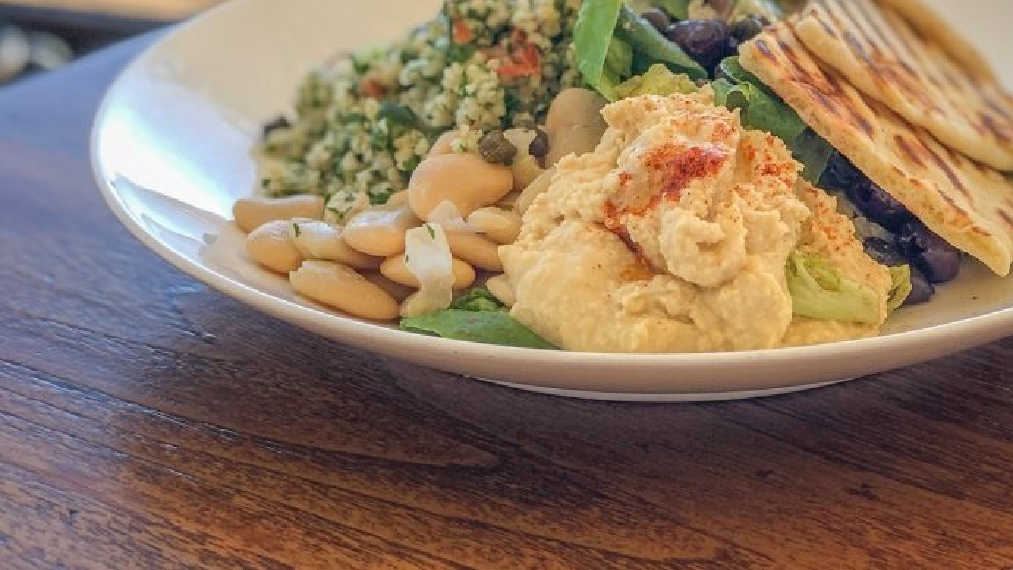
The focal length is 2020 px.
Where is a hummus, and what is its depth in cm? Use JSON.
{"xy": [678, 238], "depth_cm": 43.0}
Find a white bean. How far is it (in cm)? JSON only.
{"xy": [343, 290], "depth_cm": 46.3}
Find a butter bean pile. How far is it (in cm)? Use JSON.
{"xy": [428, 205], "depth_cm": 48.3}
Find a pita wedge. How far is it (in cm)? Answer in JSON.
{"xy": [930, 79], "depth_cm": 55.6}
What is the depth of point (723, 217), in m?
0.44
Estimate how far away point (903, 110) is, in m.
0.51
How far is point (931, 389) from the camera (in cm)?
46.4
